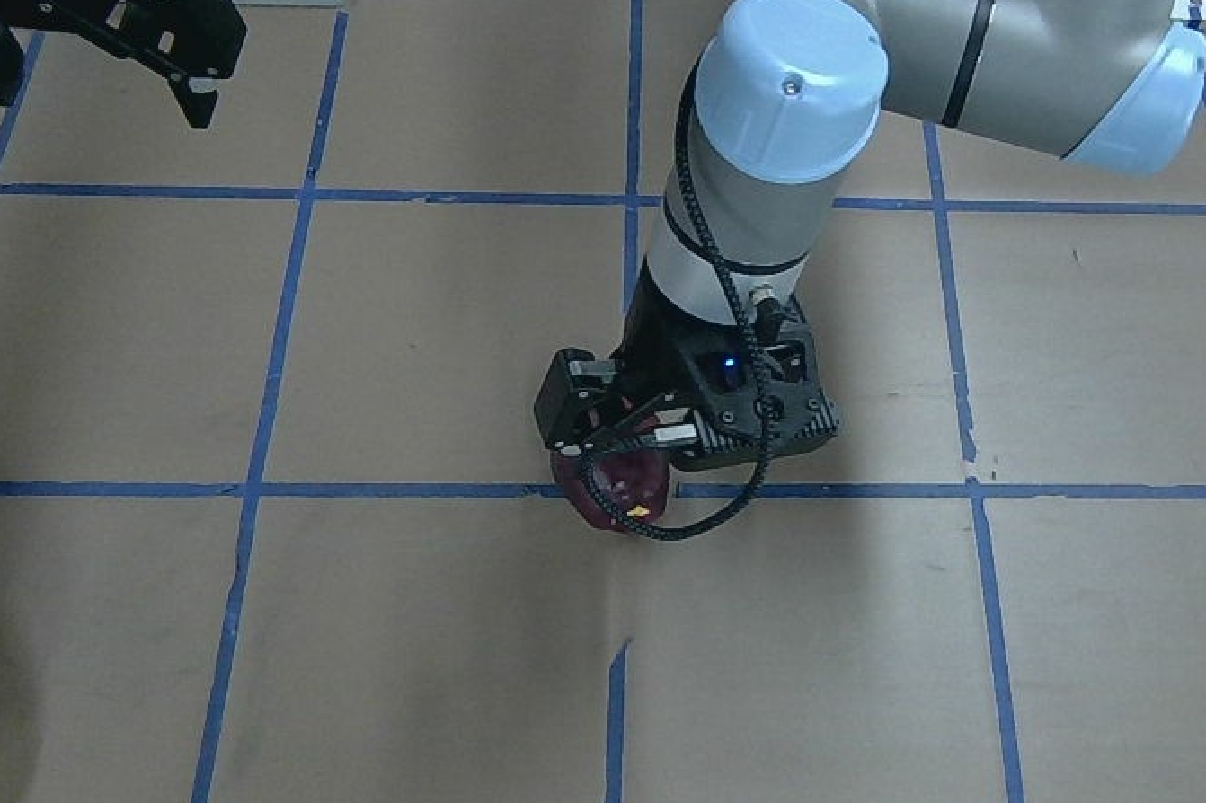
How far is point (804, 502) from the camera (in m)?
0.858
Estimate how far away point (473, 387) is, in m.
0.889
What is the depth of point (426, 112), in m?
1.003
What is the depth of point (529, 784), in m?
0.758
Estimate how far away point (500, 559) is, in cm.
82.8
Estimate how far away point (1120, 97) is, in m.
0.576
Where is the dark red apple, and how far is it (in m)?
(637, 482), 0.785 m
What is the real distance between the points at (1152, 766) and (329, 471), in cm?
56.5
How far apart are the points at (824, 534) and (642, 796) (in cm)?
20.3
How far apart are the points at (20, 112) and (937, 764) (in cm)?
84.0
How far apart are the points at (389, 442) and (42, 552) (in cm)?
22.7
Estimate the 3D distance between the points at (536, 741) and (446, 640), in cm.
8.7
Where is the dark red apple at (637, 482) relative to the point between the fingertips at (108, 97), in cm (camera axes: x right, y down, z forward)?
23.4, 20.9, 19.6
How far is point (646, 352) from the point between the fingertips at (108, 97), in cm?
28.2
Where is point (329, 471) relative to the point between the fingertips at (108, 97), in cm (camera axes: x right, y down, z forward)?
2.2, 21.0, 25.7
